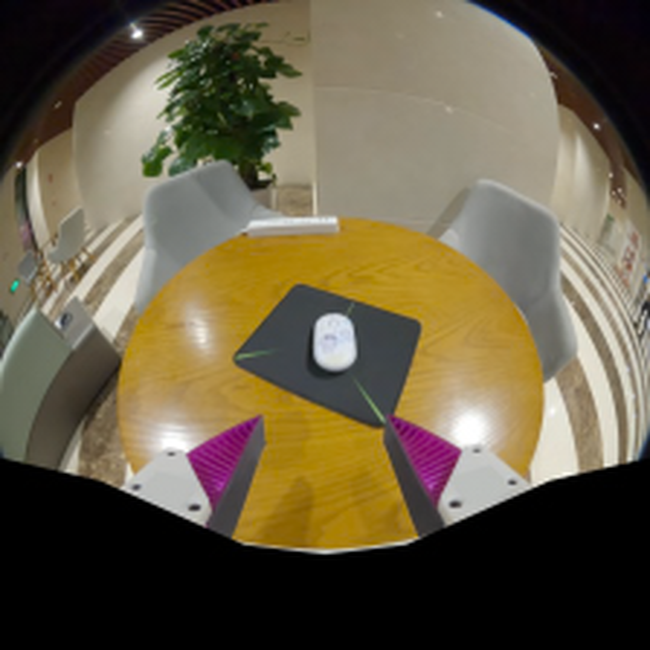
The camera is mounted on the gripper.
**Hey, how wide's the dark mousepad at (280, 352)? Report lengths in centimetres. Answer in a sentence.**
The dark mousepad at (280, 352) measures 24.1 centimetres across.

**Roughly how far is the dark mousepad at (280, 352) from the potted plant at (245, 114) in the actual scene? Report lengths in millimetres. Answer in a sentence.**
The direct distance between the dark mousepad at (280, 352) and the potted plant at (245, 114) works out to 1326 millimetres.

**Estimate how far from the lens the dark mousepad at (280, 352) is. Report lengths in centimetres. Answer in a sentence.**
The estimated depth of the dark mousepad at (280, 352) from the camera is 37.8 centimetres.

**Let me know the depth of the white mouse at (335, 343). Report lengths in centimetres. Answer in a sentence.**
The estimated depth of the white mouse at (335, 343) from the camera is 35.3 centimetres.

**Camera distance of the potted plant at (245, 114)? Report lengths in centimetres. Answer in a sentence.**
Measured from the camera, the potted plant at (245, 114) is 93.3 centimetres away.

